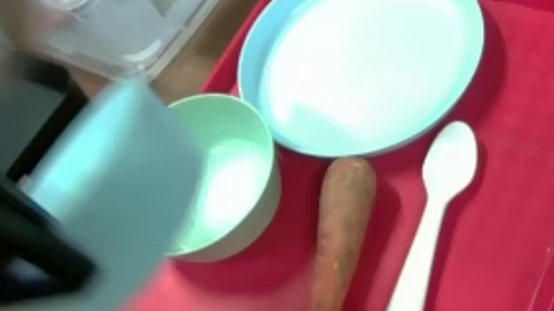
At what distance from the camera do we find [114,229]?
25.4cm

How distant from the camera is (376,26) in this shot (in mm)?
486

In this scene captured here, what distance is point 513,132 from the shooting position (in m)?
0.403

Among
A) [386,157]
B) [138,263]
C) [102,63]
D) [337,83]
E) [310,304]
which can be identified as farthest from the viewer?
[102,63]

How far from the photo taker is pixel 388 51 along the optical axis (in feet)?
1.544

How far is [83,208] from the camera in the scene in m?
0.243

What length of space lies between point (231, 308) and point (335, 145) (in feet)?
0.426

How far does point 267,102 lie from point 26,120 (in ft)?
0.743

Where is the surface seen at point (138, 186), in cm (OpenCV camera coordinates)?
(-5.4, 1.2, 26.1)

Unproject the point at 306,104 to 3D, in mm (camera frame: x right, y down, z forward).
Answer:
(23, -38, 475)

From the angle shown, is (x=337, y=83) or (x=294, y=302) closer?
(x=294, y=302)

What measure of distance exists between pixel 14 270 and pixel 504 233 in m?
0.271

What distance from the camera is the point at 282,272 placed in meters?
0.415

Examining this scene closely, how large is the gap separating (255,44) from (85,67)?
17.2 centimetres

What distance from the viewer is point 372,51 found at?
0.476m

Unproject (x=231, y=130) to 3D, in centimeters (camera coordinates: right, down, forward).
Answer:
(-3.0, -1.8, 46.3)

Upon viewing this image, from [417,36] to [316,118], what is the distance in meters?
0.099

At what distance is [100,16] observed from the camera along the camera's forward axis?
0.490 m

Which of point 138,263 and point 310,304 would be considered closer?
point 138,263

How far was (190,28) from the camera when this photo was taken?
0.559m

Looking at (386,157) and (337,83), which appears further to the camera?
(337,83)

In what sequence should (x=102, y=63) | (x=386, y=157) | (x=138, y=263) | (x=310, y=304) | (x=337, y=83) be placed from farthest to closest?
(x=102, y=63) → (x=337, y=83) → (x=386, y=157) → (x=310, y=304) → (x=138, y=263)

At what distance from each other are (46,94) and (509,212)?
411mm
